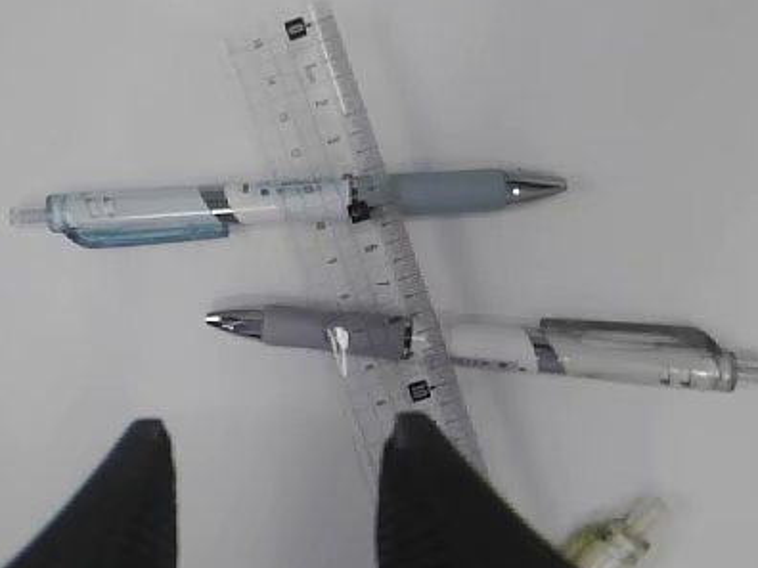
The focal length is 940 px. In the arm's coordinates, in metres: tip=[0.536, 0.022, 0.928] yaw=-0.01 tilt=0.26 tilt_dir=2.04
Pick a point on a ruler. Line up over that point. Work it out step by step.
Ruler: pixel (362, 274)
Where the gripper would land: (321, 243)
Offset right in the image ≈ 0.011 m
Offset up in the image ≈ -0.008 m
Image right, in the arm's axes = (cos(yaw), sin(yaw)) = (cos(-0.01), sin(-0.01)) = (1.000, -0.010)
Image up, in the arm's axes = (-sin(yaw), cos(yaw)) = (0.010, 1.000)
Move = offset right · image right + offset up · image up = 0.011 · (1.000, -0.010) + (-0.008) · (0.010, 1.000) = (0.011, -0.008) m
Goal = tip + move = (0.536, 0.022) + (0.011, -0.008) = (0.547, 0.014) m
Length of the move = √(0.011² + (-0.008)²) = 0.014 m
Lined up to begin with (within 0.02 m)? 0.014 < 0.02, so yes
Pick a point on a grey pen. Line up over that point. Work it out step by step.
Grey pen: pixel (506, 345)
Where the gripper would land: (321, 243)
Offset right in the image ≈ 0.050 m
Offset up in the image ≈ -0.026 m
Image right, in the arm's axes = (cos(yaw), sin(yaw)) = (cos(-0.01), sin(-0.01)) = (1.000, -0.010)
Image up, in the arm's axes = (-sin(yaw), cos(yaw)) = (0.010, 1.000)
Move = offset right · image right + offset up · image up = 0.050 · (1.000, -0.010) + (-0.026) · (0.010, 1.000) = (0.050, -0.026) m
Goal = tip + move = (0.536, 0.022) + (0.050, -0.026) = (0.586, -0.004) m
Length of the move = √(0.050² + (-0.026)²) = 0.056 m
Lined up to begin with (within 0.02 m)? 0.056 ≥ 0.02, so no
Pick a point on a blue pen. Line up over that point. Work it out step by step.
Blue pen: pixel (144, 213)
Where the gripper would land: (321, 243)
Offset right in the image ≈ -0.048 m
Offset up in the image ≈ 0.009 m
Image right, in the arm's axes = (cos(yaw), sin(yaw)) = (cos(-0.01), sin(-0.01)) = (1.000, -0.010)
Image up, in the arm's axes = (-sin(yaw), cos(yaw)) = (0.010, 1.000)
Move = offset right · image right + offset up · image up = -0.048 · (1.000, -0.010) + 0.009 · (0.010, 1.000) = (-0.048, 0.009) m
Goal = tip + move = (0.536, 0.022) + (-0.048, 0.009) = (0.488, 0.031) m
Length of the move = √((-0.048)² + 0.009²) = 0.049 m
Lined up to begin with (within 0.02 m)? 0.049 ≥ 0.02, so no
